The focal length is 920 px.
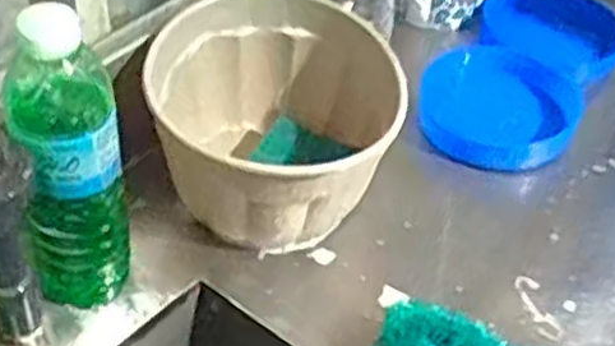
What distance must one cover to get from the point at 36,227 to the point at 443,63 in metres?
0.35

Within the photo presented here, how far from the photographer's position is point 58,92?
19.11 inches

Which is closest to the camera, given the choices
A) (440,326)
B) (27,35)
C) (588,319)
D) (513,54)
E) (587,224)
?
(27,35)

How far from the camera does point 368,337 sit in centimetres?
58.4

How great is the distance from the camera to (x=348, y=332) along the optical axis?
1.919 feet

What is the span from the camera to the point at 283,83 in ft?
2.30

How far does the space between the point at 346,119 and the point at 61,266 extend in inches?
10.16

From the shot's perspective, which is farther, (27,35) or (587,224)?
(587,224)

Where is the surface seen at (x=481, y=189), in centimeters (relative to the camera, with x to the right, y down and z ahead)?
(12.9, 1.3, 68.6)

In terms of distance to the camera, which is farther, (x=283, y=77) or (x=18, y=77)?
(x=283, y=77)

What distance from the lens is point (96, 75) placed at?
1.621 ft

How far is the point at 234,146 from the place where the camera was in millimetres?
698

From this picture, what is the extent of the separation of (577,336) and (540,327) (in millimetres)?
24

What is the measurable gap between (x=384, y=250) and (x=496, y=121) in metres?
0.15

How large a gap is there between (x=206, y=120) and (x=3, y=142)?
25.0 cm

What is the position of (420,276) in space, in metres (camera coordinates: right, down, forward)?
(0.077, 0.071, 0.627)

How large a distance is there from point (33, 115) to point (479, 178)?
347 millimetres

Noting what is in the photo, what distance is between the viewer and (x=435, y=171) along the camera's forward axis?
0.69 m

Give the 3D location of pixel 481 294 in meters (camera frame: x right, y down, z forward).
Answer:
(0.118, 0.082, 0.623)

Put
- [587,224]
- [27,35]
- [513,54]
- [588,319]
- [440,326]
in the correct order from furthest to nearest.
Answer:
[513,54]
[587,224]
[588,319]
[440,326]
[27,35]

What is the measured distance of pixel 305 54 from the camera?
683 mm

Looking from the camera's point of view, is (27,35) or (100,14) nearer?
(27,35)

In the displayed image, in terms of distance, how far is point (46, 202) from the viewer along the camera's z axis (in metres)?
0.52
